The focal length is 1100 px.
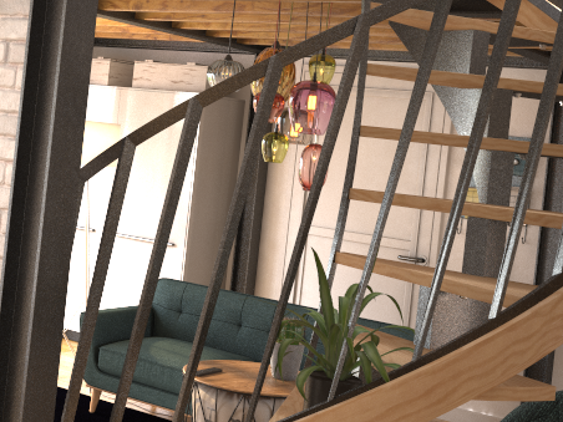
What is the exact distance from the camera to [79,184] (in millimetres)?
3328

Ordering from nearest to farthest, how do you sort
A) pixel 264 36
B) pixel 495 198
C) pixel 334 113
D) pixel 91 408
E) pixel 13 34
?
pixel 334 113
pixel 13 34
pixel 495 198
pixel 91 408
pixel 264 36

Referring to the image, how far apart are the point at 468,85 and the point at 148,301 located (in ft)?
5.21

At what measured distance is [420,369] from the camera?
2.99 metres

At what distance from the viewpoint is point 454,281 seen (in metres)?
3.46

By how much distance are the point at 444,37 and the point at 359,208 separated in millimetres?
3538

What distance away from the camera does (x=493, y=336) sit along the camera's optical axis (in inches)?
119

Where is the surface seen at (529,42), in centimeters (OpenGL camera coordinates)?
(99, 68, -452)

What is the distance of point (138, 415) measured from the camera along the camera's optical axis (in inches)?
261

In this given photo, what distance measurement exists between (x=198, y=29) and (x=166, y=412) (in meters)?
2.41

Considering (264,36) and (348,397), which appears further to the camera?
(264,36)

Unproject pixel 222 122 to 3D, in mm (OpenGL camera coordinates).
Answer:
(-436, 653, -8126)

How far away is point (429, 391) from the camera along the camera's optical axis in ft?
9.80

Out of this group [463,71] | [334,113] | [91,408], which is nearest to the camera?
[334,113]

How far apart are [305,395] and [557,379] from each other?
4.36 metres

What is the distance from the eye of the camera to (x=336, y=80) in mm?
7935

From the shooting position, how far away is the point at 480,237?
3.70 metres

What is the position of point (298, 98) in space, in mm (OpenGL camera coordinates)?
(77, 521, -5137)

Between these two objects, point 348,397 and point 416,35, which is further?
point 416,35

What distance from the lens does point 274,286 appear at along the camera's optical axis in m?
8.22

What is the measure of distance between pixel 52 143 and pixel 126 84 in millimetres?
5578

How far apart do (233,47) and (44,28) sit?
4.85m

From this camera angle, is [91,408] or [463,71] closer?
[463,71]
